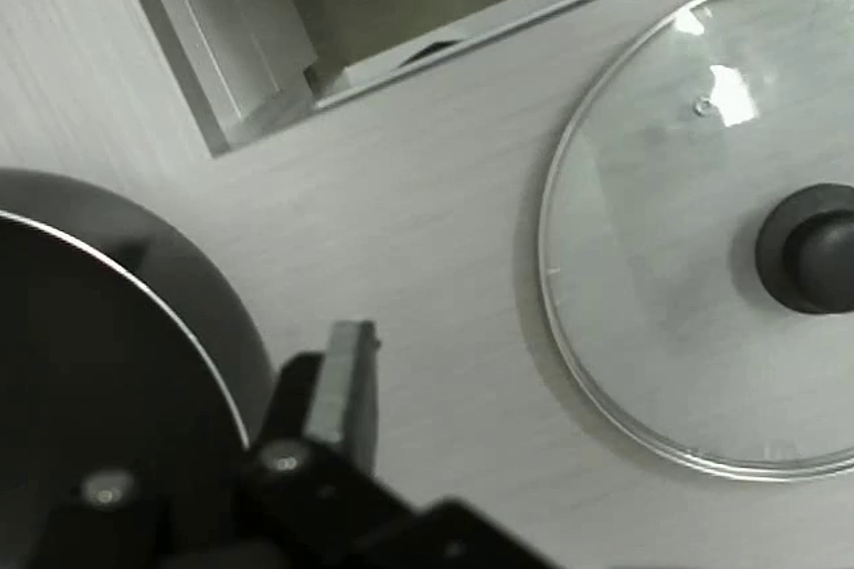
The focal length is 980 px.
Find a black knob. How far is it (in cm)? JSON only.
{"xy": [822, 243], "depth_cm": 43.5}
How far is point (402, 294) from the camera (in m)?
0.486
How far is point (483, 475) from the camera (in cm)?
50.6
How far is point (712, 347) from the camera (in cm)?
48.8
